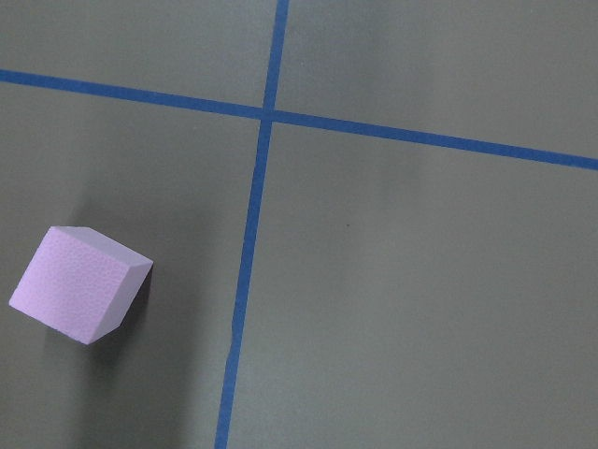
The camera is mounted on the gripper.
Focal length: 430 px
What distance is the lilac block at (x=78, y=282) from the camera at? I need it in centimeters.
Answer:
It's about 29.3 cm away.
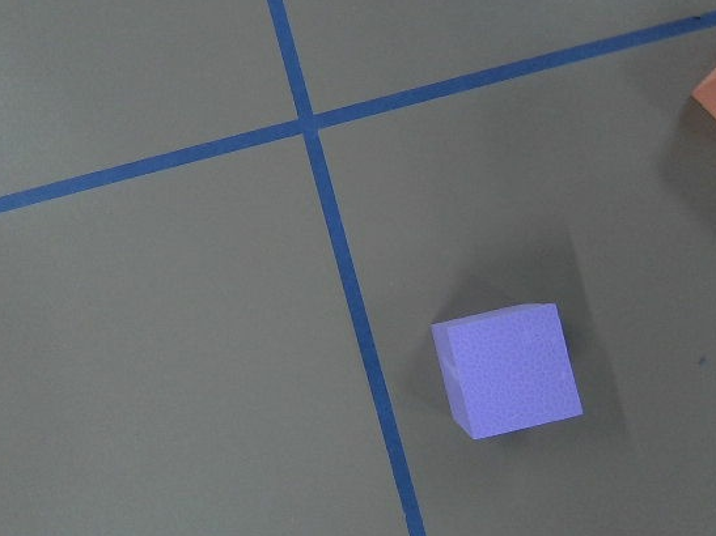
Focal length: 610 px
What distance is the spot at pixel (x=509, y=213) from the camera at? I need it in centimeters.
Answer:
It's about 39.7 cm away.
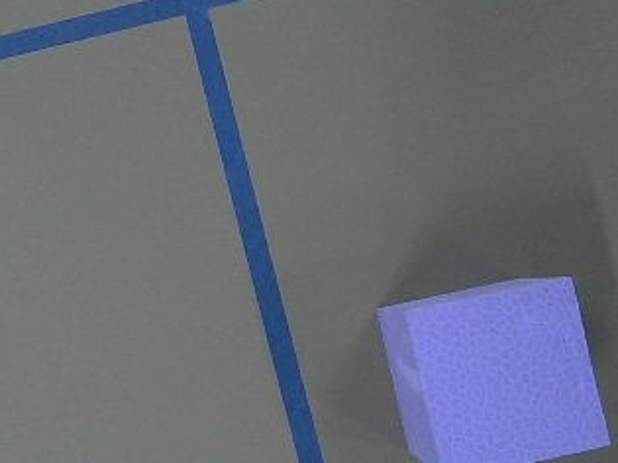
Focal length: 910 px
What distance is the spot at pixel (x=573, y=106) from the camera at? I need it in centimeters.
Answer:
It's about 40.0 cm away.
